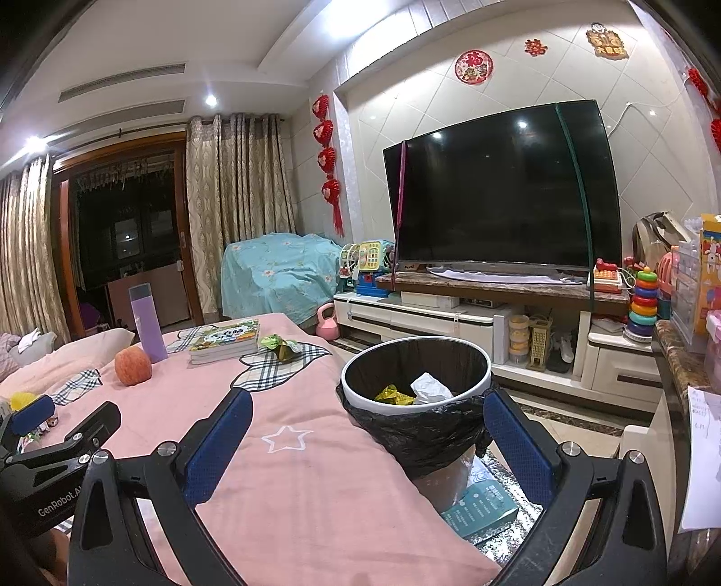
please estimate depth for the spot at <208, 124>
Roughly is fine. 71 in
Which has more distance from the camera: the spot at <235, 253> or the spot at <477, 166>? the spot at <235, 253>
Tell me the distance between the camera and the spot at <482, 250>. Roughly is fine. 45 in
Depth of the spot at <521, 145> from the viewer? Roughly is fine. 34 in
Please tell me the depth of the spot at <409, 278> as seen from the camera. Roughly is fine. 53 in
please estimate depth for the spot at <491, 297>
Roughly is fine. 39 in
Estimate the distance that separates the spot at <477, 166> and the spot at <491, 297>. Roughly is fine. 23 in
